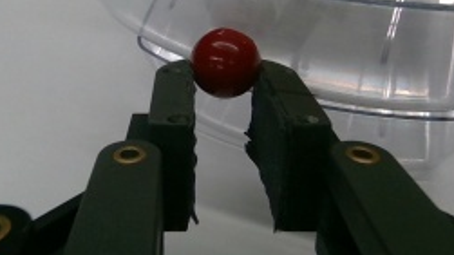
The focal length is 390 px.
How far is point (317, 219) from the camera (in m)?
0.08
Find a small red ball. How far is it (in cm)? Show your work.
Position in the image: (225, 62)
Opposite edges: (190, 62), (259, 62)
Apparent size = 259 − 190 = 69 px
Real size ≈ 2.0 cm
Distance from the camera = focal length × real size / apparent size = 390 × 2.0 / 69 = 11.3 cm
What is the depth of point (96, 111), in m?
0.21
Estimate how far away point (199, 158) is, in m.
0.18
